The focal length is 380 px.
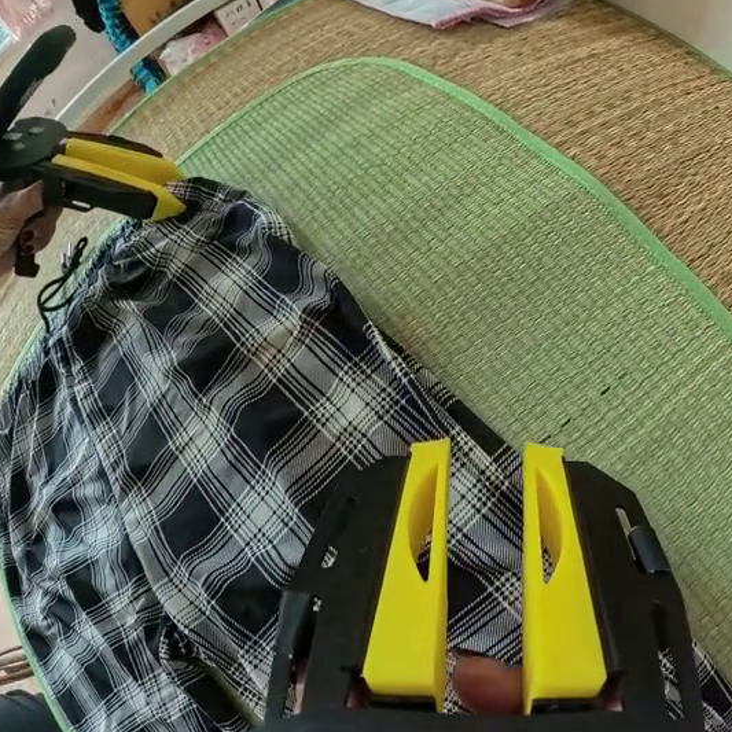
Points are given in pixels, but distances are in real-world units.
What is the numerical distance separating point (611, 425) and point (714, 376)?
67 millimetres

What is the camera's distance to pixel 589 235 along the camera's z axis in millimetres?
192

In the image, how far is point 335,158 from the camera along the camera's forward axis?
0.276m

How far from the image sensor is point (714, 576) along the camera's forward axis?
4.58 inches

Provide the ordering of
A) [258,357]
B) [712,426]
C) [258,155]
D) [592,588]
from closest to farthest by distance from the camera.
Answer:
[592,588], [712,426], [258,357], [258,155]

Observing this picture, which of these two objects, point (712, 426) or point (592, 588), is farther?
point (712, 426)

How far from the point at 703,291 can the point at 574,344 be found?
3.48 inches

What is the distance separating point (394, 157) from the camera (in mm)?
257

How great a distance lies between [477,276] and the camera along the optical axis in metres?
0.207

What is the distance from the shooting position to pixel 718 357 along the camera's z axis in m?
0.146

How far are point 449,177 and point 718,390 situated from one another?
20.6 centimetres

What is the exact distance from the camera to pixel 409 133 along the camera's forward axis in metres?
0.261

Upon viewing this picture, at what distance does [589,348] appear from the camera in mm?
174

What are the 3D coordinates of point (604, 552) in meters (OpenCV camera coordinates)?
(0.049, 0.038, 0.062)

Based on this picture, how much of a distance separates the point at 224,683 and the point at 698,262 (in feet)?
1.276

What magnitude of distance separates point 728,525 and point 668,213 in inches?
7.52

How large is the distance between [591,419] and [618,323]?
0.055 metres

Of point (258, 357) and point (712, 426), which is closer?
point (712, 426)

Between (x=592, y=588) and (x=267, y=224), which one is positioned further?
(x=267, y=224)

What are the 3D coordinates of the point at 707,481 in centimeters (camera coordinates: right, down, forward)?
(16.9, 5.1, 13.2)

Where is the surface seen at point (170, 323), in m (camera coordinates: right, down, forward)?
(-0.137, -0.034, 0.263)

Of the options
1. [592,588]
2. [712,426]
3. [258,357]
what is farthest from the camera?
[258,357]

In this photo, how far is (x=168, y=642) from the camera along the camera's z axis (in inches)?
7.41
